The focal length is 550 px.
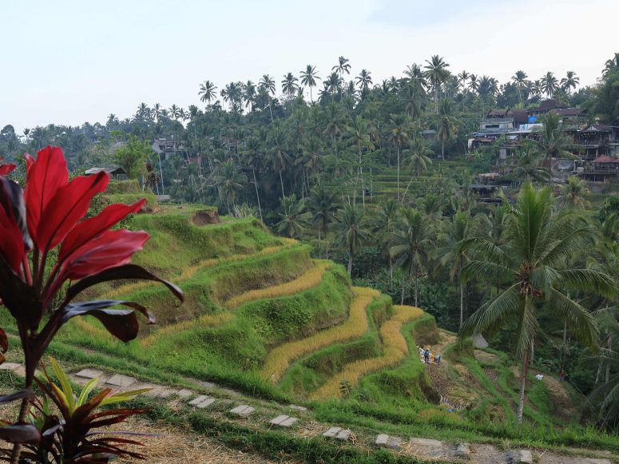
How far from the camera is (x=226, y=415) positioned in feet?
18.0

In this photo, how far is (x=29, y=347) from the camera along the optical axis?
1.84 meters

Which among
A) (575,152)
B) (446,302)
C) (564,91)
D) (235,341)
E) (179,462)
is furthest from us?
(564,91)

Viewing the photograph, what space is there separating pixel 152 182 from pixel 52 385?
23.4m

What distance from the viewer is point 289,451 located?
4824 mm

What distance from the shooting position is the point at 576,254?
1267cm

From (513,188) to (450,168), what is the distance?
9.24m

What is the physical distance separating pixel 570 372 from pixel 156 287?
20239mm

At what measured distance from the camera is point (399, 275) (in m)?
35.7

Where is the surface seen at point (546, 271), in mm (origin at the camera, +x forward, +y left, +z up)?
(11263, -4677, -779)

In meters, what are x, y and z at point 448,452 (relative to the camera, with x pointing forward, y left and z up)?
(5.14, -1.27, -2.03)

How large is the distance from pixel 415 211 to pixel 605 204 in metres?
10.3

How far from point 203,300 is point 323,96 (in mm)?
57071

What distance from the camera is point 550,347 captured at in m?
28.6

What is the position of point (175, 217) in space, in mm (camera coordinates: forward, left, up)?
(18811, 4614, 496)

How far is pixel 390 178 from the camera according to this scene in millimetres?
50976

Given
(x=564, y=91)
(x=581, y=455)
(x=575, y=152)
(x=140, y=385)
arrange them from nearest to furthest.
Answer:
(x=581, y=455), (x=140, y=385), (x=575, y=152), (x=564, y=91)

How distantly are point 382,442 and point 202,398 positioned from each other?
198 centimetres

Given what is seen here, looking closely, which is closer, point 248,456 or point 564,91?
point 248,456

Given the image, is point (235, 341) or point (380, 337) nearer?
point (235, 341)

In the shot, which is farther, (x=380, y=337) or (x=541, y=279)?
(x=380, y=337)

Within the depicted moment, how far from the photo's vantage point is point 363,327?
64.3ft

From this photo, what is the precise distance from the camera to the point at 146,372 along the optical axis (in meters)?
7.05
